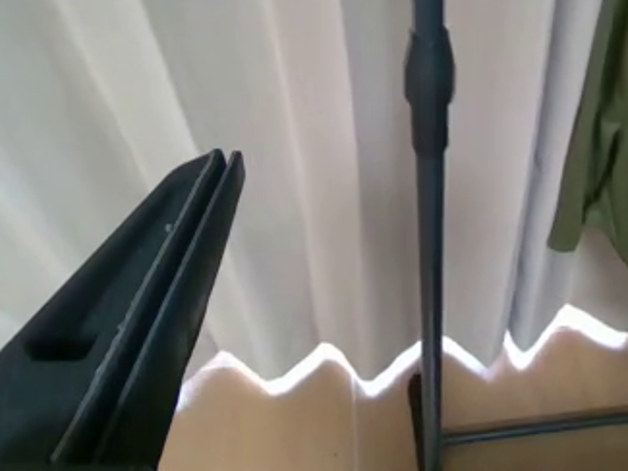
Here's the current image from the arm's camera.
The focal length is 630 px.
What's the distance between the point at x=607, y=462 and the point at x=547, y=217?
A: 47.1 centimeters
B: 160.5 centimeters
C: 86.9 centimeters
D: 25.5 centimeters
A
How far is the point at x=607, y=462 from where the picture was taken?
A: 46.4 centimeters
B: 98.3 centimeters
B
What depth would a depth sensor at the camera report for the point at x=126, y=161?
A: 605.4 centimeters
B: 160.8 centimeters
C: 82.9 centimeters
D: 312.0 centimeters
C
